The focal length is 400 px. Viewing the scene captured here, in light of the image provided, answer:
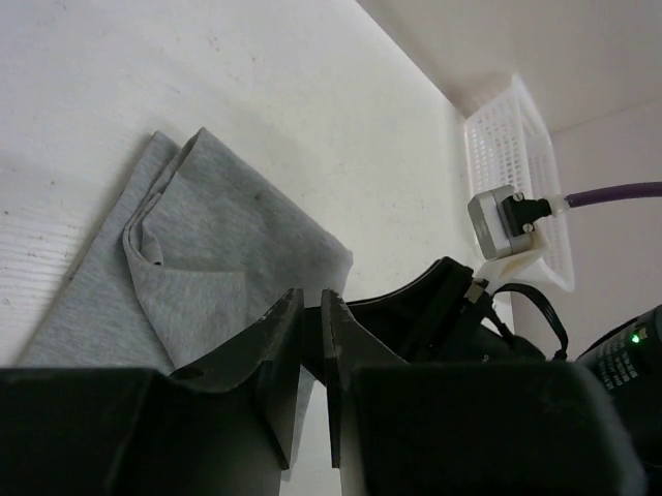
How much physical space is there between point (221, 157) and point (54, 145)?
3.71 inches

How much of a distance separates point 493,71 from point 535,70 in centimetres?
6.9

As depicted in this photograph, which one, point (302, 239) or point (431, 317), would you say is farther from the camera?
point (302, 239)

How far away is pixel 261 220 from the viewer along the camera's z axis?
0.934 feet

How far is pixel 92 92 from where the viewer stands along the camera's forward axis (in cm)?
24.9

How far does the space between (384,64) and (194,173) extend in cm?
39.4

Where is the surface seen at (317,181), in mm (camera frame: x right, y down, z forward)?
(-6, -71, 396)

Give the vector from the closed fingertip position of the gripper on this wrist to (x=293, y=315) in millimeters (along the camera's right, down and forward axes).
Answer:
(-4, 2, -29)

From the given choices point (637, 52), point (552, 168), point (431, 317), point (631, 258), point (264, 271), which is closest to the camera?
point (431, 317)

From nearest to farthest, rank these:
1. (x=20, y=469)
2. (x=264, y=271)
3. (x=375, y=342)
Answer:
1. (x=20, y=469)
2. (x=375, y=342)
3. (x=264, y=271)

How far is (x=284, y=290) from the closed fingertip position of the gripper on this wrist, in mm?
159

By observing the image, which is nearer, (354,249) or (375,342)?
(375,342)

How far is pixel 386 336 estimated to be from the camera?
0.224 meters

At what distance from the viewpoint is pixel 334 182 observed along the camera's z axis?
41.8 centimetres

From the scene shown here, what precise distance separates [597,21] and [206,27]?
57.9 centimetres

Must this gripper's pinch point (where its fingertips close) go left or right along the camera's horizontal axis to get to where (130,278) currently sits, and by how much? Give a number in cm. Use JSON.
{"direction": "left", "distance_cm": 10.9}

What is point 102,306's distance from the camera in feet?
0.735

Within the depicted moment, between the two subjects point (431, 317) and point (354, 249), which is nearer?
point (431, 317)

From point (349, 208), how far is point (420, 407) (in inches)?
15.82

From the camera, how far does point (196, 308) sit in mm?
257

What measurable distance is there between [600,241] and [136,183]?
814 millimetres

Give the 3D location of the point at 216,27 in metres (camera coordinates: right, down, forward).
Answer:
(-0.089, -0.190, 0.335)

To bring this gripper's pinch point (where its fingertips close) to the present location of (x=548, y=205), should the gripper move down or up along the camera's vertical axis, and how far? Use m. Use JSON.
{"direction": "up", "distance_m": 0.044}

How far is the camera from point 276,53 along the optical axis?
38.6 cm

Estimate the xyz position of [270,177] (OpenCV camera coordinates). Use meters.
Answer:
(-0.046, -0.066, 0.350)

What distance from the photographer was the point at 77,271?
220 mm

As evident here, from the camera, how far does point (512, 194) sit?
0.751 ft
